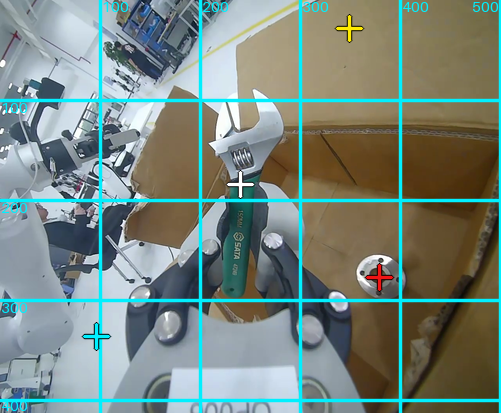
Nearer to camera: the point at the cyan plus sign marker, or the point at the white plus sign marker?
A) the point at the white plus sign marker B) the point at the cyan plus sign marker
A
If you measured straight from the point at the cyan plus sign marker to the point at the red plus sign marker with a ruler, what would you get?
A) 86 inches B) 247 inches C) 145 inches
C
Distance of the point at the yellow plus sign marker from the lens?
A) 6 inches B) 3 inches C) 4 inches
A
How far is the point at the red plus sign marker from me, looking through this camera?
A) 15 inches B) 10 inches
B
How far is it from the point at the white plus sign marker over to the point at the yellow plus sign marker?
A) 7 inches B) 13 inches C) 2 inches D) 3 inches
A
